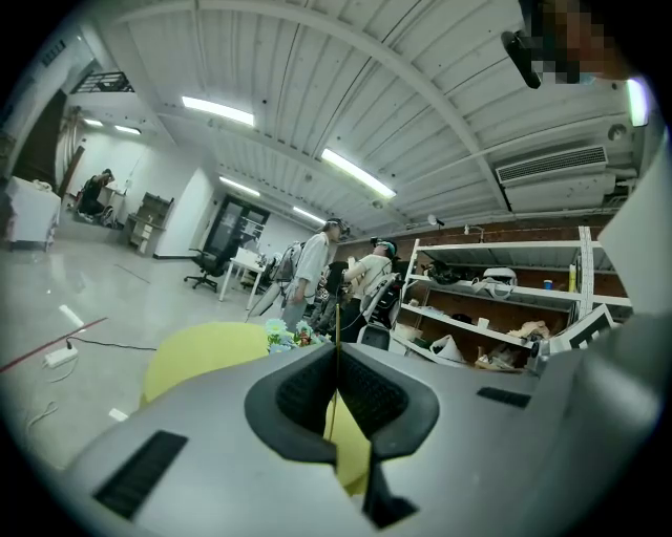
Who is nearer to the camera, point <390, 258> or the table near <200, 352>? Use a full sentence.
Measured from the camera, the closer of point <390, 258> and the table near <200, 352> is the table near <200, 352>.
